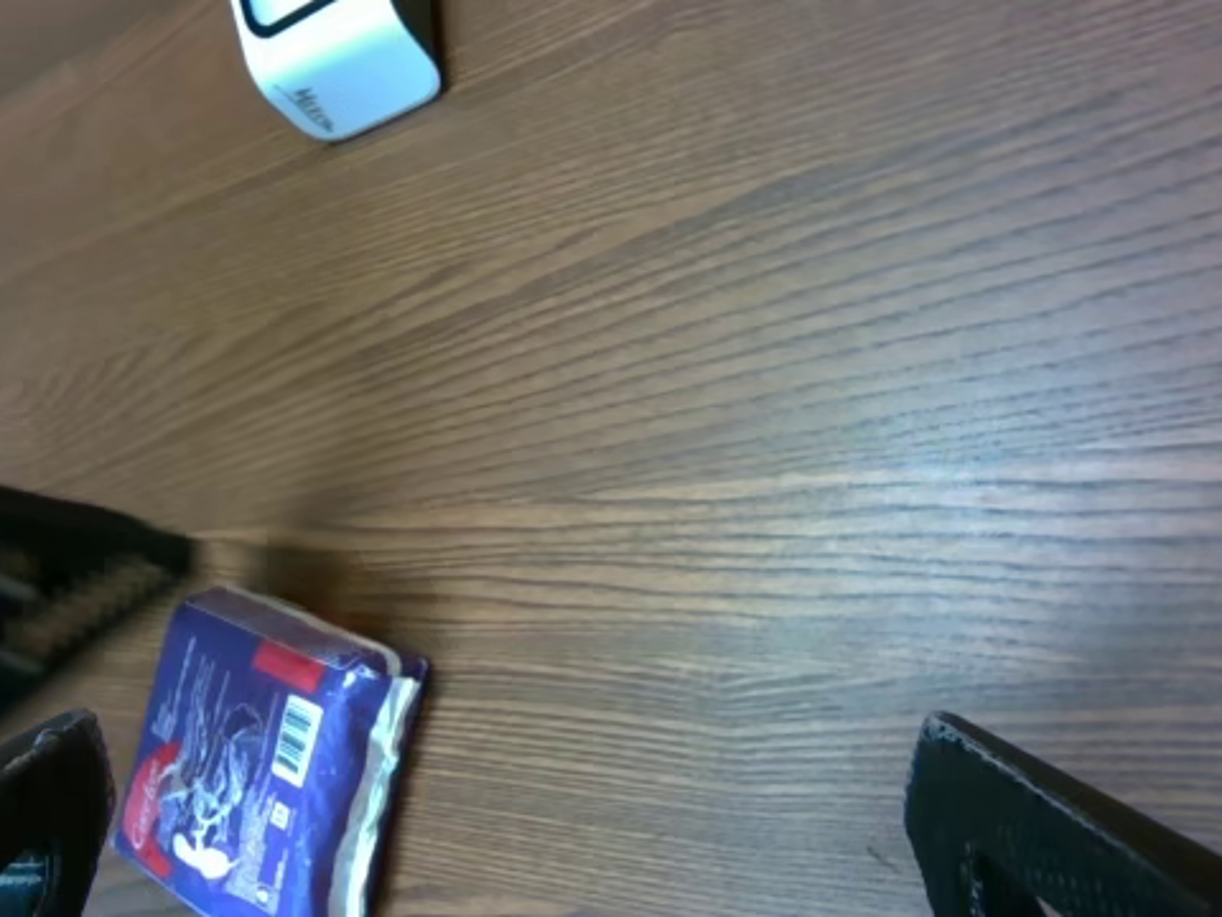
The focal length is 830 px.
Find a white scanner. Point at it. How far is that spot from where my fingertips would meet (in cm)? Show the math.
Where the fingertips would meet: pixel (502, 758), depth ≈ 9.5 cm
White scanner: pixel (339, 52), depth ≈ 39.5 cm
Forward = object depth - fingertip depth = 39.5 - 9.5 = 30.0 cm
Right of the fingertips ≈ -7.9 cm
Down from the fingertips ≈ -22.8 cm
Distance = √(forward² + right² + down²) = √(30.0² + (-7.9)² + (-22.8)²) = 38.5 cm
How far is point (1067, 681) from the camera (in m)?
0.26
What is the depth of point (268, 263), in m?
0.47
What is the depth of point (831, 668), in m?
0.29
